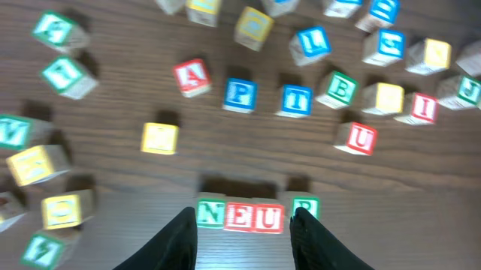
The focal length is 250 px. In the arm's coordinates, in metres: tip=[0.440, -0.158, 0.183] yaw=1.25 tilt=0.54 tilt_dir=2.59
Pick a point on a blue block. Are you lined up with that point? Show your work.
Blue block: at (241, 89)
Going straight down, the gripper lands at: (218, 176)
Error right in the image ≈ 0.022 m
Error up in the image ≈ 0.094 m
Image right, in the arm's axes = (cos(yaw), sin(yaw)) = (cos(1.25), sin(1.25)) = (0.315, 0.949)
Image up, in the arm's axes = (-sin(yaw), cos(yaw)) = (-0.949, 0.315)
Move = error right × image right + error up × image up = 0.022 × (0.315, 0.949) + 0.094 × (-0.949, 0.315) = (-0.082, 0.050) m
Target = tip + move = (0.440, -0.158) + (-0.082, 0.050) = (0.358, -0.108) m
Distance to move = √((-0.082)² + 0.050²) = 0.096 m
Lined up (within 0.02 m)? 0.096 ≥ 0.02, so no
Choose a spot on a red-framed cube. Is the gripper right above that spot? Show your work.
Red-framed cube: at (191, 73)
Going straight down, the gripper lands at: (218, 176)
Error right in the image ≈ -0.031 m
Error up in the image ≈ 0.108 m
Image right, in the arm's axes = (cos(yaw), sin(yaw)) = (cos(1.25), sin(1.25)) = (0.315, 0.949)
Image up, in the arm's axes = (-sin(yaw), cos(yaw)) = (-0.949, 0.315)
Move = error right × image right + error up × image up = -0.031 × (0.315, 0.949) + 0.108 × (-0.949, 0.315) = (-0.112, 0.005) m
Target = tip + move = (0.440, -0.158) + (-0.112, 0.005) = (0.328, -0.153) m
Distance to move = √((-0.112)² + 0.005²) = 0.112 m
Lined up (within 0.02 m)? 0.112 ≥ 0.02, so no
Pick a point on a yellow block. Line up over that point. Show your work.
Yellow block: at (159, 139)
Going straight down, the gripper lands at: (218, 176)
Error right in the image ≈ -0.061 m
Error up in the image ≈ 0.040 m
Image right, in the arm's axes = (cos(yaw), sin(yaw)) = (cos(1.25), sin(1.25)) = (0.315, 0.949)
Image up, in the arm's axes = (-sin(yaw), cos(yaw)) = (-0.949, 0.315)
Move = error right × image right + error up × image up = -0.061 × (0.315, 0.949) + 0.040 × (-0.949, 0.315) = (-0.057, -0.045) m
Target = tip + move = (0.440, -0.158) + (-0.057, -0.045) = (0.383, -0.203) m
Distance to move = √((-0.057)² + (-0.045)²) = 0.073 m
Lined up before the move (within 0.02 m)? 0.073 ≥ 0.02, so no
